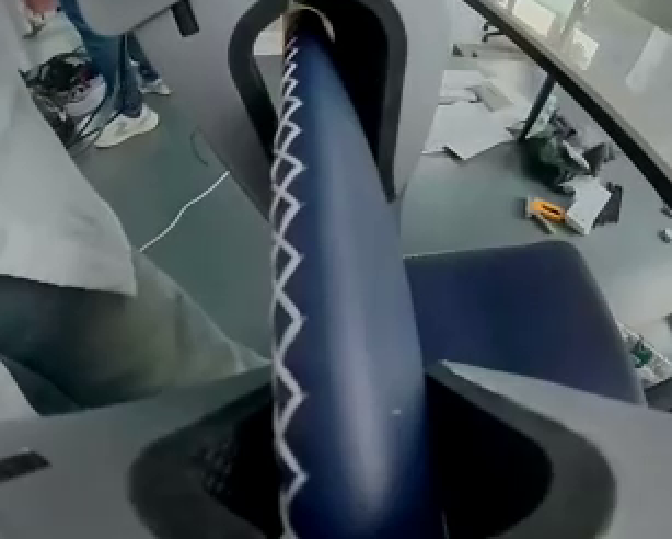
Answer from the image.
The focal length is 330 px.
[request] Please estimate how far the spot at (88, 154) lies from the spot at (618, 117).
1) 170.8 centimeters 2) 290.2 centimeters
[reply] 1) 170.8 centimeters
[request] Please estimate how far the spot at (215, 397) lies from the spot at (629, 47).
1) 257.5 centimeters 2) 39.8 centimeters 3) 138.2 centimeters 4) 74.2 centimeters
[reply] 4) 74.2 centimeters
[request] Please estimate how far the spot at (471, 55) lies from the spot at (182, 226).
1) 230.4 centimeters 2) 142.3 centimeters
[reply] 1) 230.4 centimeters
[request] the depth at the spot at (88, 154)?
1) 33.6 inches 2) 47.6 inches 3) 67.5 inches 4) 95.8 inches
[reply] 2) 47.6 inches
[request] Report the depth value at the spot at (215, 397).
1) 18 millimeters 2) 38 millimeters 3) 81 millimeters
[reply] 3) 81 millimeters
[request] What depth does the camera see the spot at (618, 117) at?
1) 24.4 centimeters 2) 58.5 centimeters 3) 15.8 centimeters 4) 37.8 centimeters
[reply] 1) 24.4 centimeters
